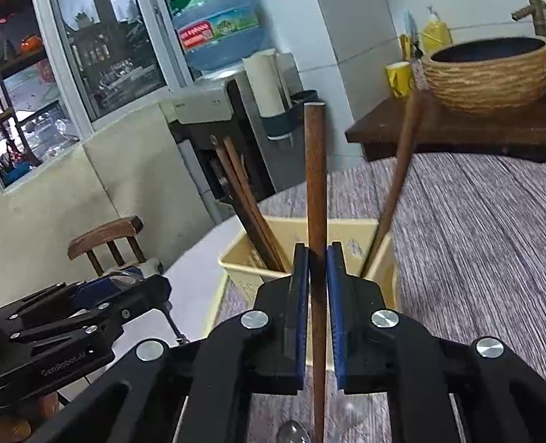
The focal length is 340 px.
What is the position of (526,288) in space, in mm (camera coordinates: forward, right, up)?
(299, 276, -88)

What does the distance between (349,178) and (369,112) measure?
1.405 ft

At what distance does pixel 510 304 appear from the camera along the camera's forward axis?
29.5cm

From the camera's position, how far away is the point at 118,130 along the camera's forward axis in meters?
0.980

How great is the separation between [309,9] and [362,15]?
0.698 feet

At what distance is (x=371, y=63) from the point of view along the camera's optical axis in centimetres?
96.3

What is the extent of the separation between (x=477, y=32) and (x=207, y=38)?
0.859 m

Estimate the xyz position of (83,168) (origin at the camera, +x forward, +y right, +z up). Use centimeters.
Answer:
(92.4, -58.8, 13.9)

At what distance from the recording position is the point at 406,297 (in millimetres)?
376

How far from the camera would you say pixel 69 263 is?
0.920 metres

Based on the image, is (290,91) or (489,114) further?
(290,91)

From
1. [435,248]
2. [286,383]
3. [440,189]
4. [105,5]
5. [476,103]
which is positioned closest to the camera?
[286,383]

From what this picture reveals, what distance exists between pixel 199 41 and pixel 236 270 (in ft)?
2.618

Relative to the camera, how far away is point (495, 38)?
74.2 centimetres

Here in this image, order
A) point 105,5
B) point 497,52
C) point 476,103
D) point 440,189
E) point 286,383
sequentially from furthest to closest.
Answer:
point 105,5, point 497,52, point 476,103, point 440,189, point 286,383

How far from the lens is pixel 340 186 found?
0.646 metres

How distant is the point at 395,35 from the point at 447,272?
100.8 centimetres

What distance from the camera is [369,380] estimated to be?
69 millimetres

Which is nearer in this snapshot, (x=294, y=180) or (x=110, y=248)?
(x=110, y=248)

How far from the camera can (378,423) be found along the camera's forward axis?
263 mm

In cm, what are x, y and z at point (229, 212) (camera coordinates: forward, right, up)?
(119.2, -15.3, 3.0)

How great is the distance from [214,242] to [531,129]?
686 millimetres
